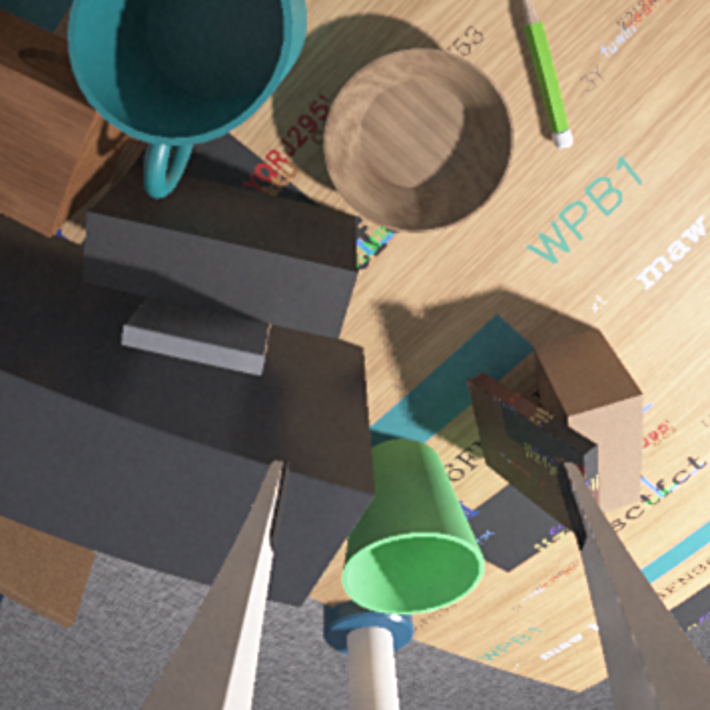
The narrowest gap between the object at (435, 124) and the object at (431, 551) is 16.3 cm.
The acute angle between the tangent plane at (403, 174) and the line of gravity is 89°.
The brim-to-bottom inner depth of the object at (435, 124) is 2.2 cm.
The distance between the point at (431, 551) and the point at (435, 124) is 29.1 cm.
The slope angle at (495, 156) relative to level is 53°.
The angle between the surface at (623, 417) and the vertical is 90°.
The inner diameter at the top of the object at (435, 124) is 9.6 cm.
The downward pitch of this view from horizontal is 56°.
